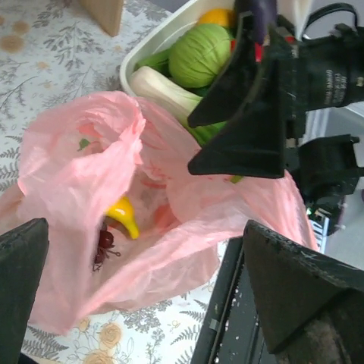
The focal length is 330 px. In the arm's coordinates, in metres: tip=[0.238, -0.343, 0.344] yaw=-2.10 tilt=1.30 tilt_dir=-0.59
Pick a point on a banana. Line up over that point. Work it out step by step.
Banana: at (124, 214)
Spot straight below the gripper: (94, 294)
Gap right in the image ≈ 0.031 m
Gap up in the image ≈ 0.099 m
Image right, in the arm's axes = (cos(yaw), sin(yaw)) = (cos(-2.10), sin(-2.10)) = (-0.505, -0.863)
Image up, in the arm's axes = (-sin(yaw), cos(yaw)) = (0.863, -0.505)
Move = gap right × image right + gap up × image up = 0.031 × (-0.505, -0.863) + 0.099 × (0.863, -0.505) = (0.070, -0.077) m
New position = tip + move = (0.238, -0.343) + (0.070, -0.077) = (0.308, -0.420) m
Length of the move = √(0.070² + (-0.077)²) = 0.104 m
Lined up to begin with (within 0.02 m)? 0.104 ≥ 0.02, so no
